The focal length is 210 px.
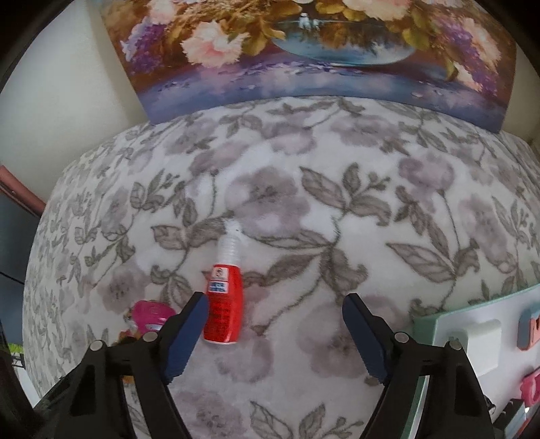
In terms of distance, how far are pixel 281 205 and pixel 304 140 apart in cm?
7.8

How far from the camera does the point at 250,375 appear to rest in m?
0.119

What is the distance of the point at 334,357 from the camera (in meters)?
0.115

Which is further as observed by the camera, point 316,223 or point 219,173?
point 219,173

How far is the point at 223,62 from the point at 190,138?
11.1cm

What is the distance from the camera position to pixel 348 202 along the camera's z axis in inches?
6.00

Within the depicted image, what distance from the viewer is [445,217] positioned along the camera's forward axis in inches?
5.16

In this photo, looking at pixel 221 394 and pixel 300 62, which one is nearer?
pixel 221 394

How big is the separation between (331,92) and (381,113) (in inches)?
2.69

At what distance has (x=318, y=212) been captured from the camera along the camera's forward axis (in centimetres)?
15.4

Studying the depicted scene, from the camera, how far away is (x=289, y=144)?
18.6cm

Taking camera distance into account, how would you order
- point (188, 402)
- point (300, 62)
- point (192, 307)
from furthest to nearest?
point (300, 62) > point (188, 402) > point (192, 307)

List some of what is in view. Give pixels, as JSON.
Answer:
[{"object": "white charger", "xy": [479, 341]}, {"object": "flower painting", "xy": [304, 51]}]

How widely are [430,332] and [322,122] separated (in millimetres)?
211

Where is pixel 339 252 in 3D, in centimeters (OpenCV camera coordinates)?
(4.6, 1.0, 14.0)

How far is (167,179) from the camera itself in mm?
204

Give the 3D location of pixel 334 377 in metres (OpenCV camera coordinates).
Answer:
(0.040, 0.091, 0.110)

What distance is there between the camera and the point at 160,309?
0.413 feet
